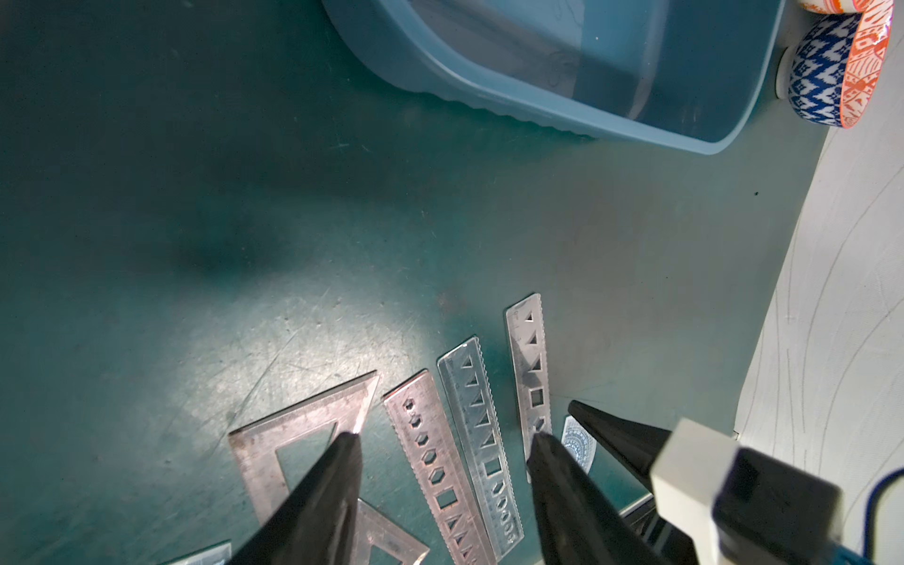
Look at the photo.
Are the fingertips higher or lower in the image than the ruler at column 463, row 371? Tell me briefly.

The fingertips are lower in the image.

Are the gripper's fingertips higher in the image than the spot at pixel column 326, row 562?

Yes.

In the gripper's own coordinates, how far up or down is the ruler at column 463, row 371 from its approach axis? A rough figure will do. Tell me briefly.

Move the gripper 2 in down.

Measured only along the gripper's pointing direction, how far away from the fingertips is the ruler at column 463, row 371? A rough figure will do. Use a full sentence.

Only counting the approach direction, the ruler at column 463, row 371 is forward of the fingertip plane by 4 in.

